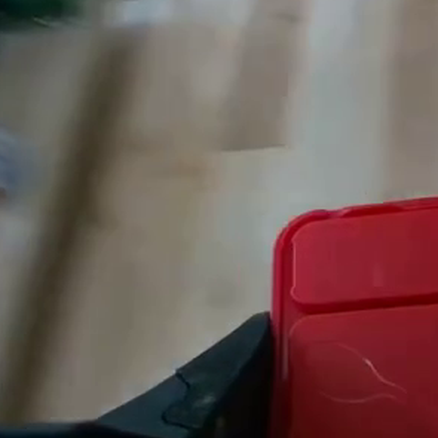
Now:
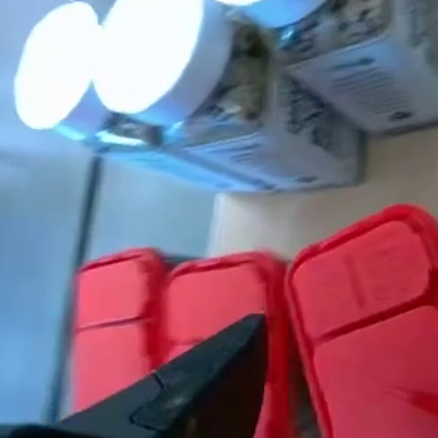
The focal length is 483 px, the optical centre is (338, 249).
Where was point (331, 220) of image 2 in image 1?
out of view
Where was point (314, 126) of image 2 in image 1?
out of view
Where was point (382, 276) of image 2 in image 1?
moved
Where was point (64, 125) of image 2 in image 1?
out of view
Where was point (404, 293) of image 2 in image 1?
moved
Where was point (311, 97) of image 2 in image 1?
out of view
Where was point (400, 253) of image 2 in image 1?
moved
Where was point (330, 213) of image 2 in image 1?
out of view
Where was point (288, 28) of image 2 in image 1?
out of view
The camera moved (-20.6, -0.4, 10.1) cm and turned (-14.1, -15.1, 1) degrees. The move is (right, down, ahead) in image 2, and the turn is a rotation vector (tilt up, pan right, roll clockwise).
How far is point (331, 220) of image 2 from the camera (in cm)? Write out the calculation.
Same point in image 1: out of view, so can't triangulate
Estimated depth ≈ 22.3 cm
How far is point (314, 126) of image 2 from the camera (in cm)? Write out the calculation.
Same point in image 1: out of view, so can't triangulate
Estimated depth ≈ 17.4 cm
